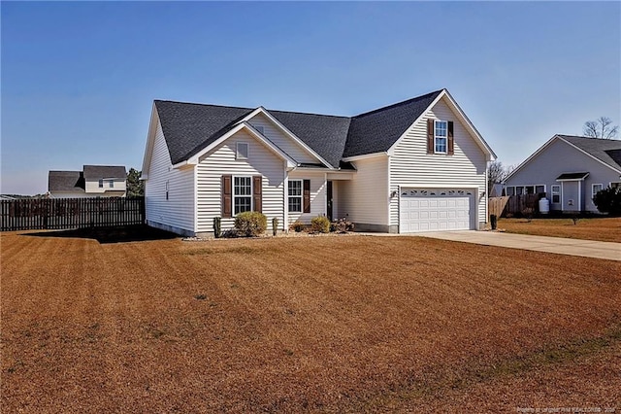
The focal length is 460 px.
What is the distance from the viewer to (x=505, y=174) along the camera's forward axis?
78.7m

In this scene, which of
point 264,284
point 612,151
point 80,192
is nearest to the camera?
point 264,284

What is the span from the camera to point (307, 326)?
22.1ft

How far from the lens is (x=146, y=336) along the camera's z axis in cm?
618

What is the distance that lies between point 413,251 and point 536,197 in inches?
1058

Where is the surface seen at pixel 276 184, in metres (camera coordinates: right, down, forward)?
(-1.40, -0.93, 18.47)

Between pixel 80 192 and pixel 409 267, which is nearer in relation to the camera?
pixel 409 267

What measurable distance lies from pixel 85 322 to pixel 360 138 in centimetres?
1814

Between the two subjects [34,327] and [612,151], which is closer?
[34,327]

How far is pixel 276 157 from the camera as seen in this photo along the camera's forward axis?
1844cm

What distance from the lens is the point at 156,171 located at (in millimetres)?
23844

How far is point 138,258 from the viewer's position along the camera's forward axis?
12.4 metres

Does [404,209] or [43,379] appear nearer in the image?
[43,379]

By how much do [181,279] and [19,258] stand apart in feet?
21.9

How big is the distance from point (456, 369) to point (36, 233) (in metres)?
22.2

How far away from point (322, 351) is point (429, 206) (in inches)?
639

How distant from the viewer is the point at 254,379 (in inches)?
196

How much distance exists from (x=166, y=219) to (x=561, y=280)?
1730 cm

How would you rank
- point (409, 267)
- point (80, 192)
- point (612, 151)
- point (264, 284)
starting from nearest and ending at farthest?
1. point (264, 284)
2. point (409, 267)
3. point (612, 151)
4. point (80, 192)

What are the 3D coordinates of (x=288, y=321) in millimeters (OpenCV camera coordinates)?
(-332, 1734, 6922)

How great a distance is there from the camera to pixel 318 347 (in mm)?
5934

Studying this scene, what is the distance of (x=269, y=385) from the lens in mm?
4844

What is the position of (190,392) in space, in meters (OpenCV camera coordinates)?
(-1.23, 1.90, 4.67)
